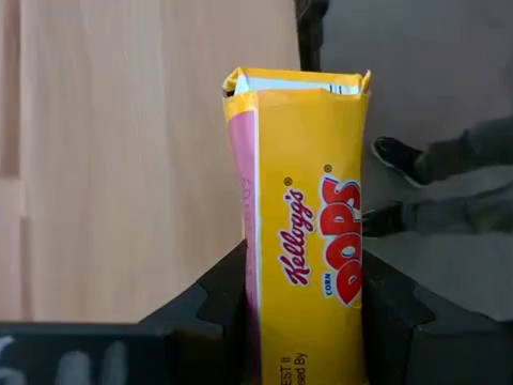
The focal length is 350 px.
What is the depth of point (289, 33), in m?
0.281
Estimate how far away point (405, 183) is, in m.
1.361
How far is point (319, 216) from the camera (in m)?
0.072
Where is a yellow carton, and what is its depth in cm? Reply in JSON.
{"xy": [295, 111], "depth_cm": 7.3}
